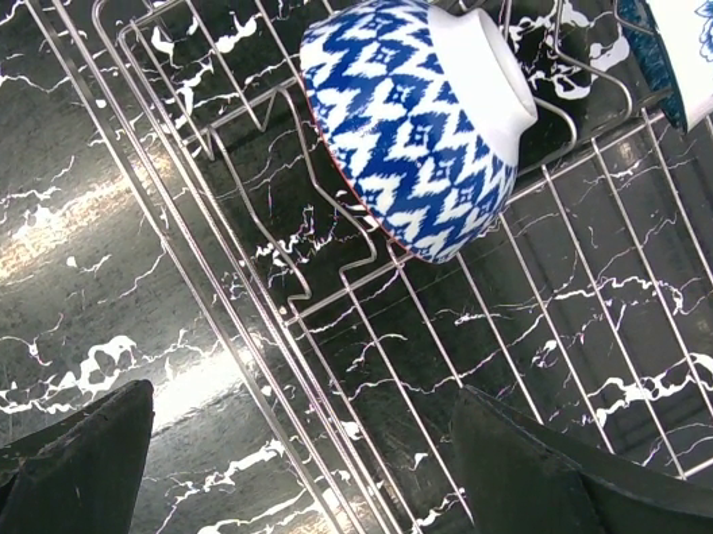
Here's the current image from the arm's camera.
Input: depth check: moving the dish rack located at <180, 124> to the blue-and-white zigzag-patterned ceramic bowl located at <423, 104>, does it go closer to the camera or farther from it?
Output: closer
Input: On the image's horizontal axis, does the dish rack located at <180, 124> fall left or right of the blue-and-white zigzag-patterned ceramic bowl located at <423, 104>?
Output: left
